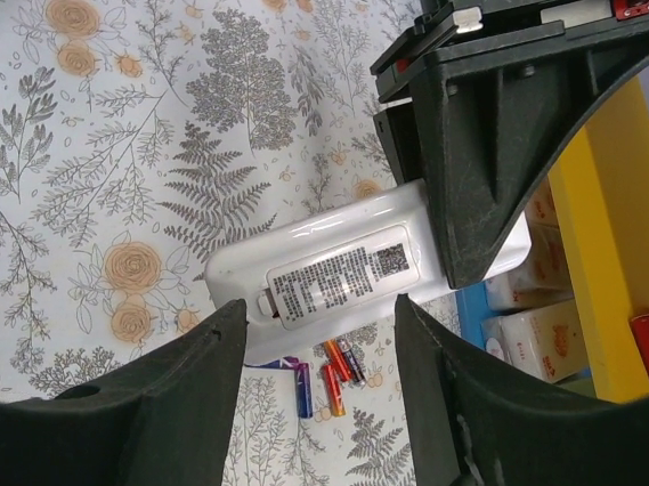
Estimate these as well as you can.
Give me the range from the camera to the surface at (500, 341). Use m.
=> 0.44 m
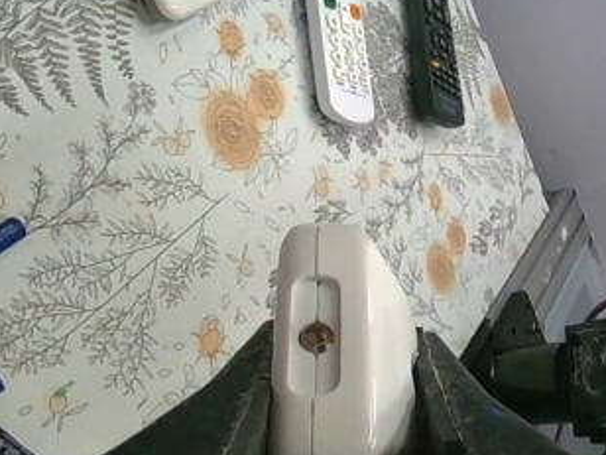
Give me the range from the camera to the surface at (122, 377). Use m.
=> 0.35 m
